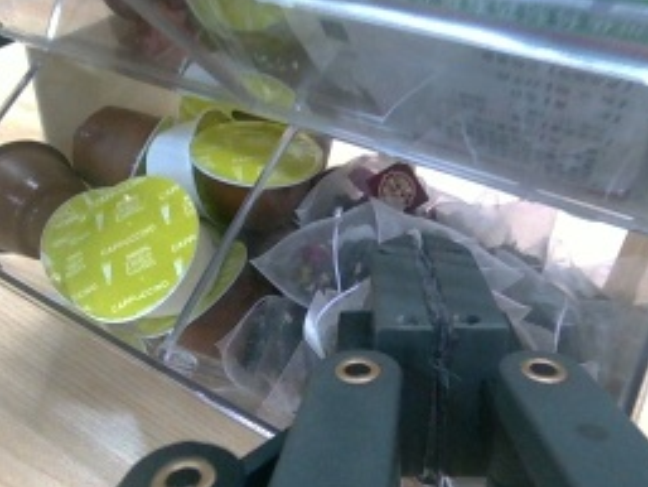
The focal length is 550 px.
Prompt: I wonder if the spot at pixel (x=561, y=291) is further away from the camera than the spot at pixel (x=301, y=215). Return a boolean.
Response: false

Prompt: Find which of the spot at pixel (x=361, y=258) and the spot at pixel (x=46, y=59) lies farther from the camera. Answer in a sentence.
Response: As for the spot at pixel (x=361, y=258) and the spot at pixel (x=46, y=59), the farther away is the spot at pixel (x=46, y=59).

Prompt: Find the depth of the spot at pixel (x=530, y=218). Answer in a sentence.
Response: The spot at pixel (x=530, y=218) is at a depth of 8.1 inches.

